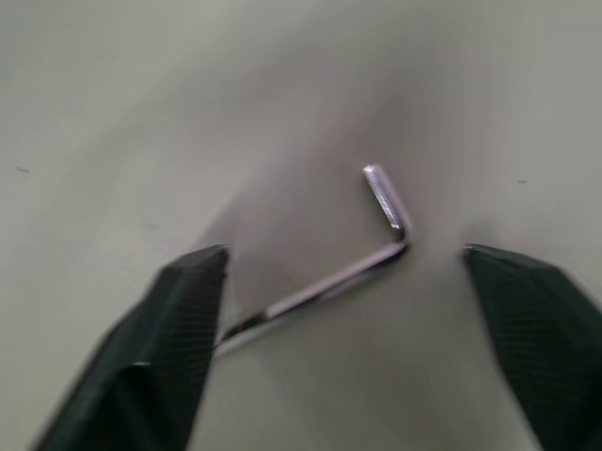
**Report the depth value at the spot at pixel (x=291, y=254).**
Measured from the camera, the spot at pixel (x=291, y=254) is 4.1 inches away.

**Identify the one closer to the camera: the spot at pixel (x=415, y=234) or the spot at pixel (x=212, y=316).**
Checking the spot at pixel (x=415, y=234) against the spot at pixel (x=212, y=316), the one with less depth is the spot at pixel (x=212, y=316).

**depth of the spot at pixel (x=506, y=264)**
Relative to the camera, the spot at pixel (x=506, y=264) sits at a depth of 3.2 inches.

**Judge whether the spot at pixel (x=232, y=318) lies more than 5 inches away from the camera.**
No

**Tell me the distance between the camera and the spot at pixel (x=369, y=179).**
Along the camera's viewing axis, the spot at pixel (x=369, y=179) is 4.2 inches out.

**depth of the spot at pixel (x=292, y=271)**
From where the picture was taken, the spot at pixel (x=292, y=271) is about 4.0 inches away.

